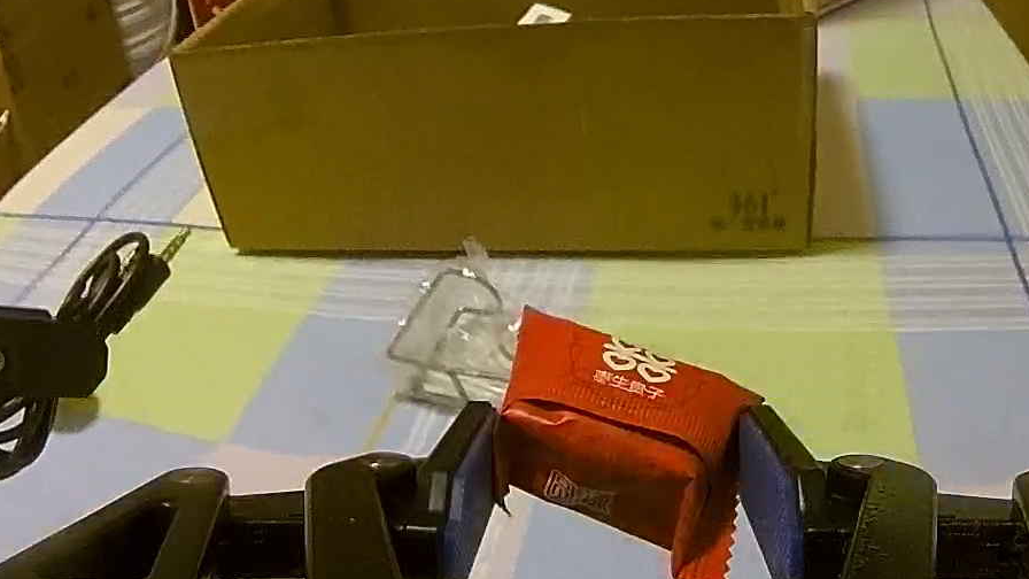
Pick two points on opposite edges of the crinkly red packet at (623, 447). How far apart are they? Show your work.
Actual span ≈ 2.8 cm
Opposite edges: (598, 518), (656, 356)
Span in pixels = √((656 - 598)² + (518 - 356)²) = 172 px
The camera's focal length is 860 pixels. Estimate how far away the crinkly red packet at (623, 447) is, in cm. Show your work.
Depth = focal length · actual span / span in pixels = 860 · 2.8 / 172 = 14.0 cm
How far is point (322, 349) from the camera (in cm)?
39.9
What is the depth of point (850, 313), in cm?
39.4
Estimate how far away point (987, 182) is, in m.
0.48
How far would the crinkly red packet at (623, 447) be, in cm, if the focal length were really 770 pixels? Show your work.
Depth = focal length · actual span / span in pixels = 770 · 2.8 / 172 = 12.5 cm
